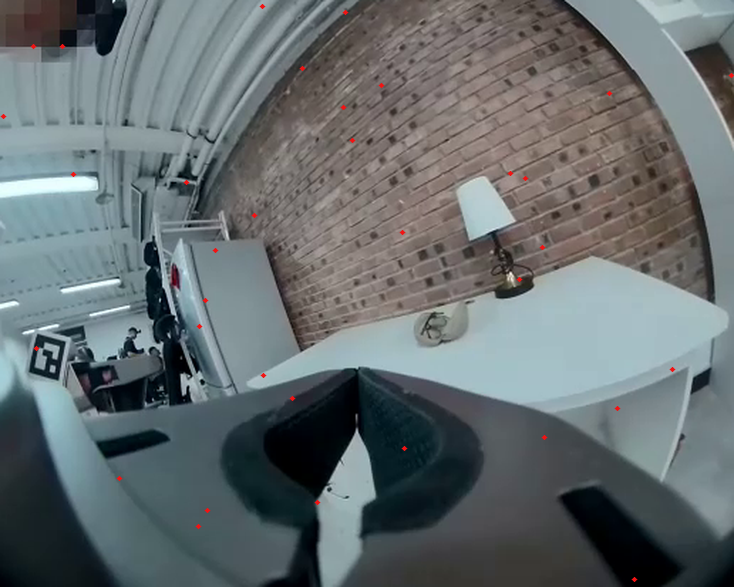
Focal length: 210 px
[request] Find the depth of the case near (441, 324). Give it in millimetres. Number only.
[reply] 586
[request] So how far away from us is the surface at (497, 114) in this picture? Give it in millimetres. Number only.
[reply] 561
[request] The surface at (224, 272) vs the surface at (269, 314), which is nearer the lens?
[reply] surface at (224, 272)
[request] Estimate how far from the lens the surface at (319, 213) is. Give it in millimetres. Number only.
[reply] 1112
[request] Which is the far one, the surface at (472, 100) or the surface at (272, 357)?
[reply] surface at (272, 357)
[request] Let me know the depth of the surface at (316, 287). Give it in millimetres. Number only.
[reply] 1261
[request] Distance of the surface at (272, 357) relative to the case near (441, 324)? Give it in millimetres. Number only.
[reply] 1033
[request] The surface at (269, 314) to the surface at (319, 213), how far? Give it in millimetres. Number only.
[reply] 690
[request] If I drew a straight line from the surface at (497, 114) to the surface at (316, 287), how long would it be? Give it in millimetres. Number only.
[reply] 1223
